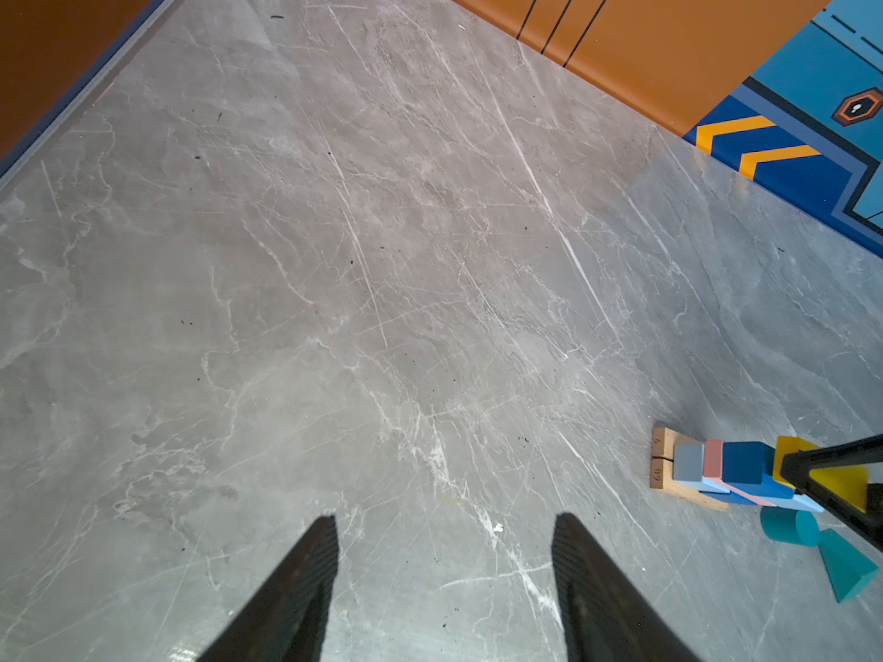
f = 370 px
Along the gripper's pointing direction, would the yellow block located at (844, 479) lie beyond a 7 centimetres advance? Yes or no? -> Yes.
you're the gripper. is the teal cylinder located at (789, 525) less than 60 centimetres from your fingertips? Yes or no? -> Yes.
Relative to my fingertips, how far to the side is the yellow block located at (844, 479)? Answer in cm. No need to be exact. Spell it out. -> Right twenty-seven centimetres.
